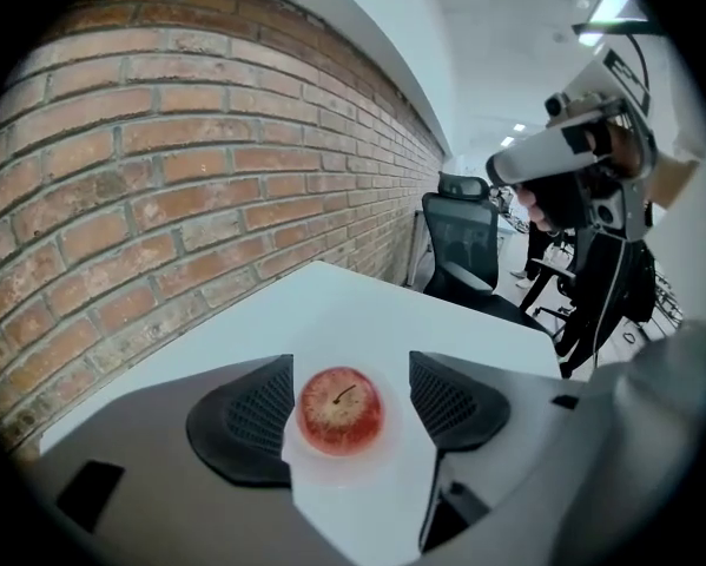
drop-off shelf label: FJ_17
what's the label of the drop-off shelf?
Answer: FJ_17
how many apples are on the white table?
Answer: just one
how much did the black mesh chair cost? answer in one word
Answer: unknown
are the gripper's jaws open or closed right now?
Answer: they're open
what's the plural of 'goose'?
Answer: geese
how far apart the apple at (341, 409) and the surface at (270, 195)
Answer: 0.381 metres
